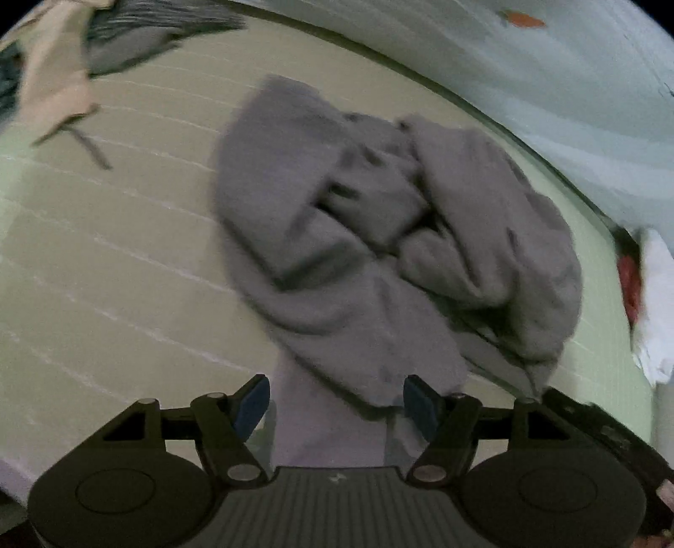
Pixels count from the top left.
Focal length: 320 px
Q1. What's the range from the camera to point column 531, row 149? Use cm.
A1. 46.2 centimetres

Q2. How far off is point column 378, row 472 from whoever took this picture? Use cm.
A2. 6.0 centimetres

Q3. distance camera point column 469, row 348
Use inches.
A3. 9.2 inches

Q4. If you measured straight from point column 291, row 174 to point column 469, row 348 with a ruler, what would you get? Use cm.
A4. 18.6 centimetres

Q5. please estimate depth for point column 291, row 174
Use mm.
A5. 189 millimetres

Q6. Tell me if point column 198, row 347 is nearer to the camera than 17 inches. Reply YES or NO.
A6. YES

